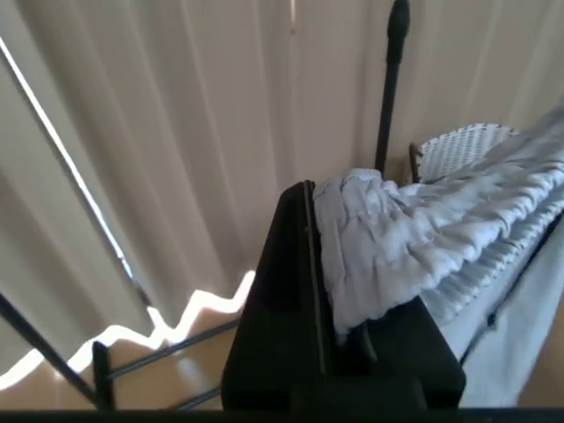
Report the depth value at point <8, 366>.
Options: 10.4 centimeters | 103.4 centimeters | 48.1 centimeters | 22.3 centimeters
103.4 centimeters
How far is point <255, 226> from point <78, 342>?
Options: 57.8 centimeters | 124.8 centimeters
57.8 centimeters
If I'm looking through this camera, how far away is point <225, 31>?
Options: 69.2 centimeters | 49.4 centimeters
69.2 centimeters
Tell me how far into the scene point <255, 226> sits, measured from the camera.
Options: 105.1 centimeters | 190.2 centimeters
105.1 centimeters
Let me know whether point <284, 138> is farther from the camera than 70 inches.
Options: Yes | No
No
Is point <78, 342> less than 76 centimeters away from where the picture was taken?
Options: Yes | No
No
